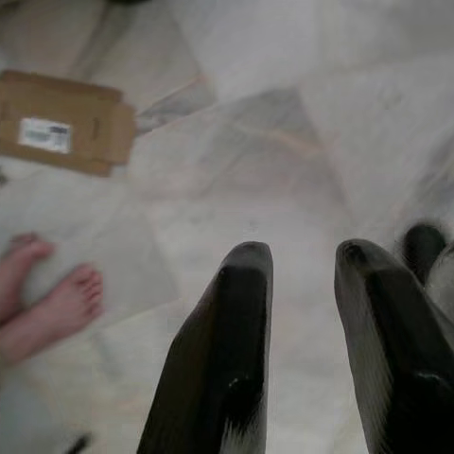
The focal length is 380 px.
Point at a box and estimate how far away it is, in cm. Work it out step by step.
Pixel: (56, 124)
Edges: (52, 163), (68, 81)
Apparent size = √((68 − 52)² + (163 − 81)²) = 84 px
Physical size ≈ 16.3 cm
Distance from the camera = focal length × physical size / apparent size = 380 × 16.3 / 84 = 73.7 cm
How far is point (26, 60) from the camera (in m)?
0.779
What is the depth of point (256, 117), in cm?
62.3
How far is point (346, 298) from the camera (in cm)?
8.9
